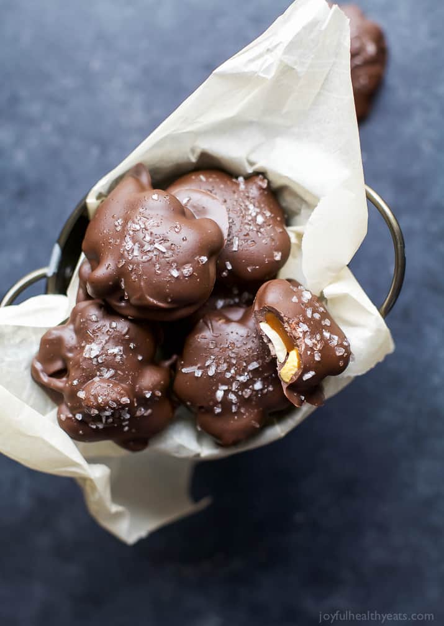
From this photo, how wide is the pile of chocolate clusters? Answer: Side to side, the width of the pile of chocolate clusters is about 9.2 centimeters.
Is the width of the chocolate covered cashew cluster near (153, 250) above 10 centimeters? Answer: No.
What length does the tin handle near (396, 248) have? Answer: Judging from the image, the tin handle near (396, 248) is about 4.4 centimeters long.
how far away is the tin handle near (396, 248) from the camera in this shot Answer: Looking through the camera, the tin handle near (396, 248) is about 32.2 centimeters away.
